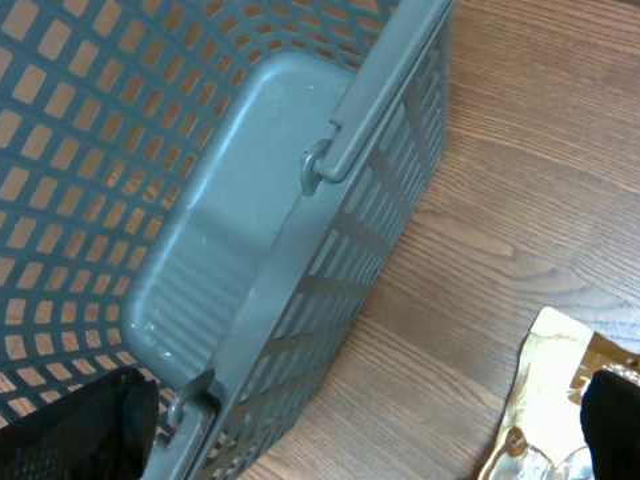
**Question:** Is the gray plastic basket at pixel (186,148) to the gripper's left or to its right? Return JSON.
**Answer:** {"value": "left"}

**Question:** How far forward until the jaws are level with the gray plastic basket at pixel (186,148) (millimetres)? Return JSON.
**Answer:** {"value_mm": 363}

